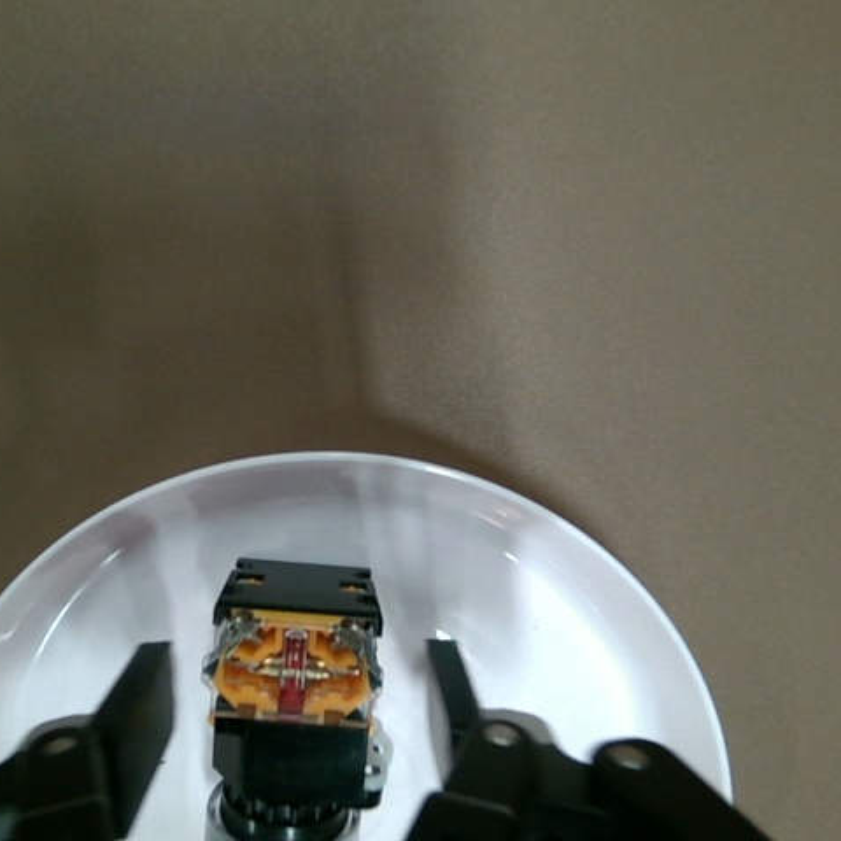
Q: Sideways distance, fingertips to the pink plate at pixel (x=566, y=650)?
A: right 6.4 cm
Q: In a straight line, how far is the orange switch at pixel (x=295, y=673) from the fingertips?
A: about 2.8 cm
